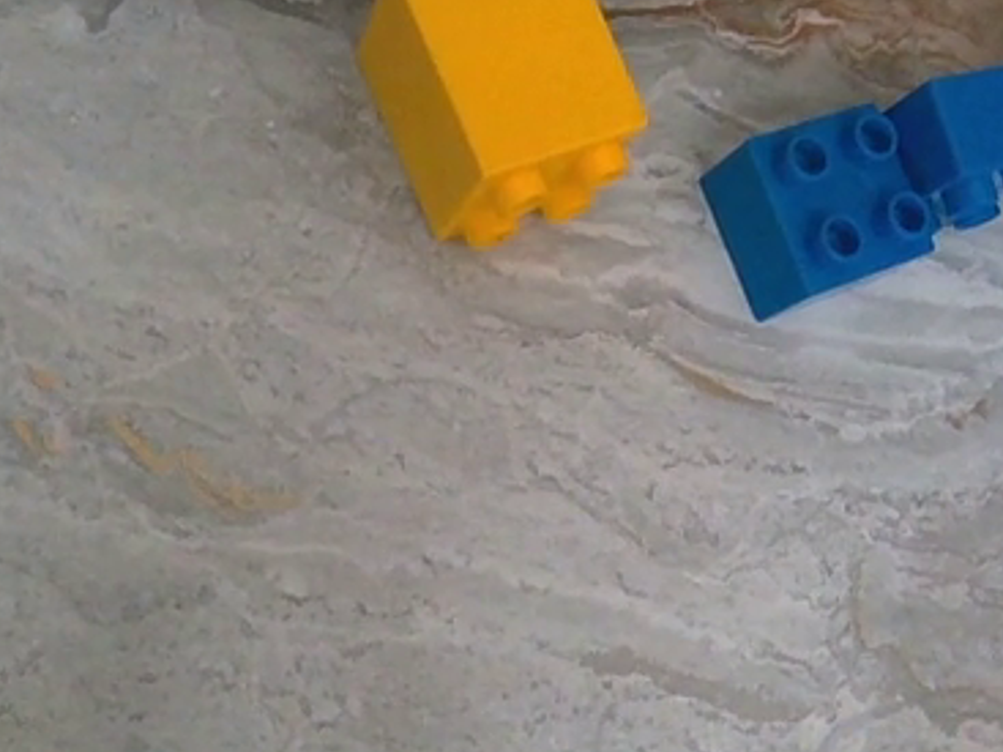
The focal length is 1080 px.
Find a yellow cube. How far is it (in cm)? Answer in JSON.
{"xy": [490, 58], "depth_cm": 17.0}
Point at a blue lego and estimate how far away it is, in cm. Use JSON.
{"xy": [818, 209], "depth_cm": 19.9}
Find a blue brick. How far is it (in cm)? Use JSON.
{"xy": [982, 127], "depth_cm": 19.8}
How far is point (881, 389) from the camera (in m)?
0.219
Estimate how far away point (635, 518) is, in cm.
19.9
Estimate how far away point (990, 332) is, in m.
0.230
